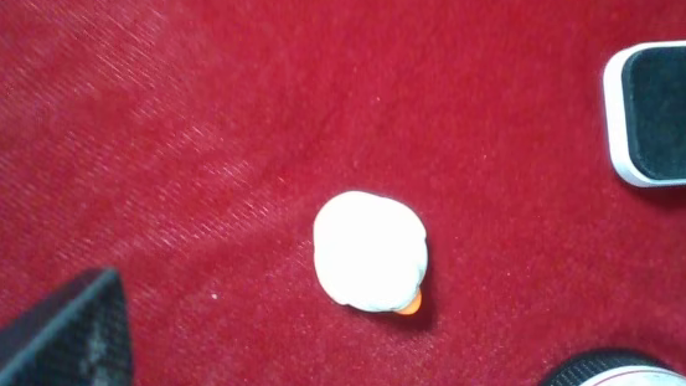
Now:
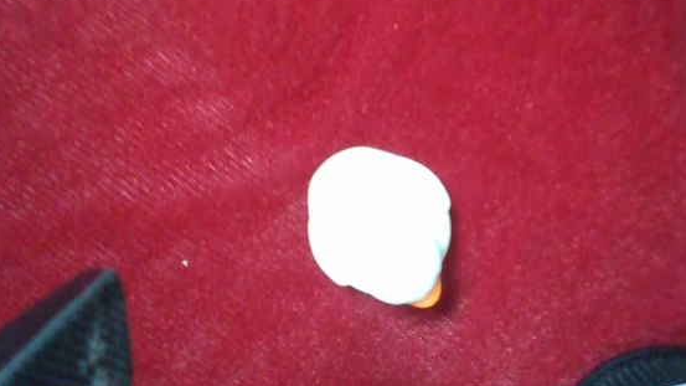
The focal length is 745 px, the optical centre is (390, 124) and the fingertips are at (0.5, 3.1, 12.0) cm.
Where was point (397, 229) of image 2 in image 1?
[384, 250]
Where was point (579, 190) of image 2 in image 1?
[528, 222]
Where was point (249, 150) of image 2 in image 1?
[265, 202]
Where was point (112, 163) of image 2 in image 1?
[156, 217]
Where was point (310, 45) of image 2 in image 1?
[312, 116]
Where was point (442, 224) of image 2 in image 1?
[420, 249]
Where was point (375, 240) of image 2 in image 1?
[367, 259]
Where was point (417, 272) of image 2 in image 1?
[401, 282]
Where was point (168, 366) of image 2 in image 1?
out of view
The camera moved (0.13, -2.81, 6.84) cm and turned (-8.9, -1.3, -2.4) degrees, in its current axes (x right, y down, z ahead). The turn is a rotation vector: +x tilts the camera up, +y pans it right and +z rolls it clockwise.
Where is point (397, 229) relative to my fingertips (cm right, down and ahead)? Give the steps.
In image 1: (384, 250)
Lens distortion: small
Without the rotation = (384, 250) rotated by (8.9, 1.3, 2.4) degrees = (398, 133)
Parallax in y = 133 − 229 = -96 px
Pixels from centre = 133 − 124 = 9 px
Depth = (focal length × move down − pixels from centre × move ahead) ÷ parallax = (745 × (-2.81) − 9 × 6.84) ÷ (-96) = (-2093.45 − 61.56) ÷ (-96) = -2155.01 ÷ (-96) = 22.4 cm
Right of the camera = (x − centre x) × depth ÷ focal length = (397 − 390) × 22.4 ÷ 745 = 0.2 cm
Down from the camera = (y − centre y) × depth ÷ focal length = (229 − 124) × 22.4 ÷ 745 = 3.2 cm
From the fingertips = (right, down, depth) − fingertips = (0.2, 3.2, 22.4) − (0.5, 3.1, 12.0) = (-0.3, 0.1, 10.4) cm
Between the fingers? no
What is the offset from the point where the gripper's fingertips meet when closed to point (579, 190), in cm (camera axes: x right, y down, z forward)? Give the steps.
In image 1: (528, 222)
Lens distortion: small
Without the rotation = (528, 222) rotated by (8.9, 1.3, 2.4) degrees = (542, 112)
Parallax in y = 112 − 190 = -78 px
Pixels from centre = 112 − 124 = -12 px
Depth = (focal length × move down − pixels from centre × move ahead) ÷ parallax = (745 × (-2.81) − (-12) × 6.84) ÷ (-78) = (-2093.45 − (-82.08)) ÷ (-78) = -2011.37 ÷ (-78) = 25.8 cm
Right of the camera = (x − centre x) × depth ÷ focal length = (579 − 390) × 25.8 ÷ 745 = 6.5 cm
Down from the camera = (y − centre y) × depth ÷ focal length = (190 − 124) × 25.8 ÷ 745 = 2.3 cm
From the fingertips = (right, down, depth) − fingertips = (6.5, 2.3, 25.8) − (0.5, 3.1, 12.0) = (6.0, -0.8, 13.8) cm
Between the fingers? no
